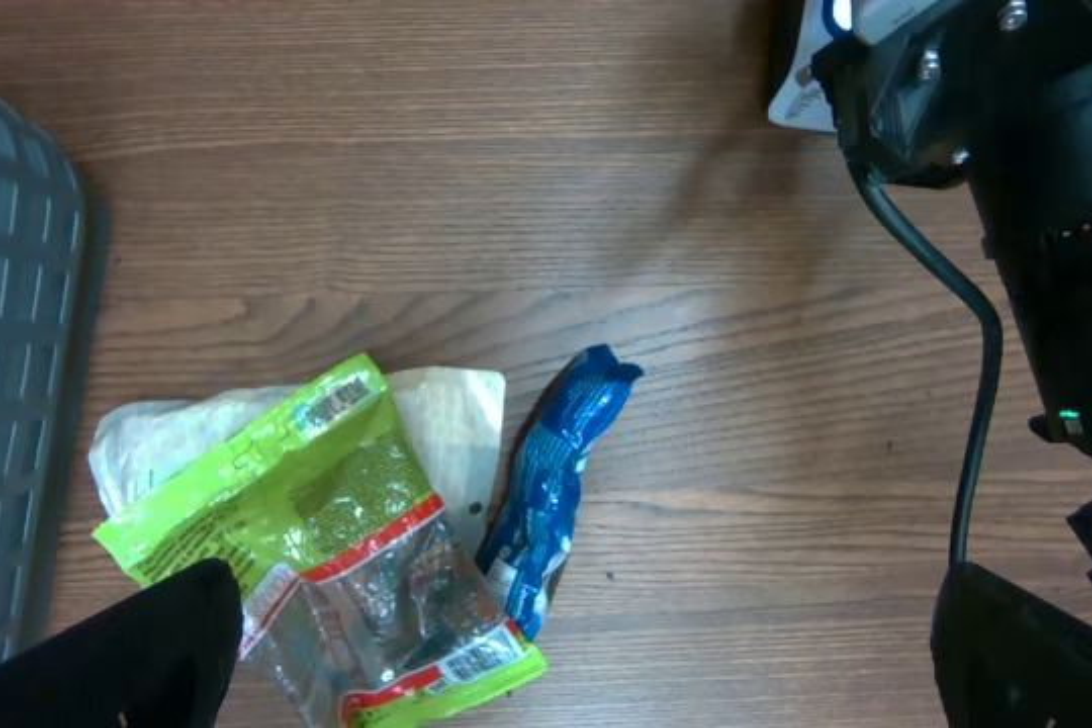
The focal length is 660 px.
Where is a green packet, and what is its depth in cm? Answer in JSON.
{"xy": [383, 638], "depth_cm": 31.8}
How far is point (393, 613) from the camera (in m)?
0.32
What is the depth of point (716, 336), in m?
0.40
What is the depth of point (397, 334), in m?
0.38
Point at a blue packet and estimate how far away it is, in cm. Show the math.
Location: (526, 544)
Endpoints: (502, 603), (605, 346)
Apparent span = sqrt((605 - 502)^2 + (603 - 346)^2) = 277 px
Physical span: about 15.1 cm
Distance from the camera = focal length * physical span / apparent span = 660 * 15.1 / 277 = 36.0 cm
